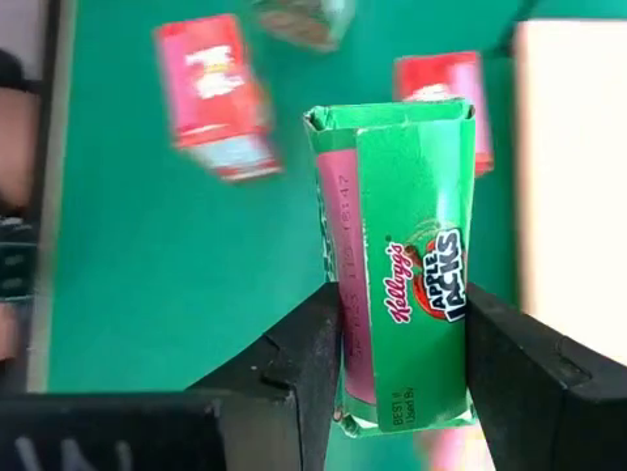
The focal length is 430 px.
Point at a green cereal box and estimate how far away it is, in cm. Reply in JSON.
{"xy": [392, 148], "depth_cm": 8.6}
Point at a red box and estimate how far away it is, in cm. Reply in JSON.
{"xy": [433, 77], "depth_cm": 24.6}
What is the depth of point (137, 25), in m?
0.375
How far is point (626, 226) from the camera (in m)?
0.323
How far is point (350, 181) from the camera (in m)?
0.089
